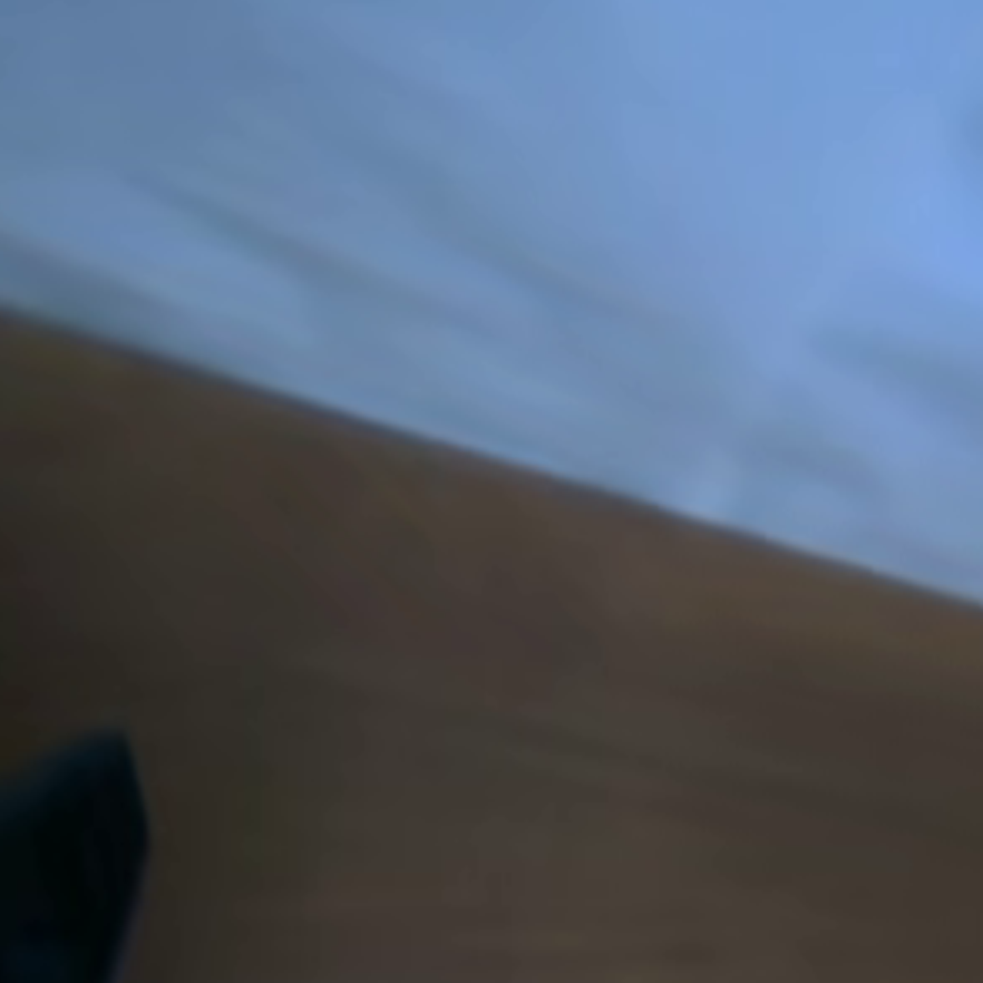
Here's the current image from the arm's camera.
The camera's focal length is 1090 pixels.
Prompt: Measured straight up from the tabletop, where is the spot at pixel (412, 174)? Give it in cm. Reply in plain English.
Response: It's 14.1 cm up.

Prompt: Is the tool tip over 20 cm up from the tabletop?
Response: Yep

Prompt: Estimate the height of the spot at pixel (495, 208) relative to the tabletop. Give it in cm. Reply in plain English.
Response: Its height is 13.9 cm.

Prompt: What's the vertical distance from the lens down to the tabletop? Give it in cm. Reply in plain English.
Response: The camera is at 46.8 cm.

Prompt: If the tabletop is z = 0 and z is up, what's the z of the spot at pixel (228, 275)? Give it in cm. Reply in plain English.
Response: Its height is 3.3 cm.

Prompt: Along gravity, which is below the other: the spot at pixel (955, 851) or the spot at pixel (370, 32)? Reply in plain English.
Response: The spot at pixel (955, 851) is lower.

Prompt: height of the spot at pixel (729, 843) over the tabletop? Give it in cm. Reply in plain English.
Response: Its height is 0.0 cm.

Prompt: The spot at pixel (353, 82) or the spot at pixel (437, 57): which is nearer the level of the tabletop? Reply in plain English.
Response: The spot at pixel (353, 82) is lower.

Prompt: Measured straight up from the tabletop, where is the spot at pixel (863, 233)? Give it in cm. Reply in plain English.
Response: Its height is 20.6 cm.

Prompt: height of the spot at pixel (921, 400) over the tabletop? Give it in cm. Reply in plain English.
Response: It's 11.9 cm up.

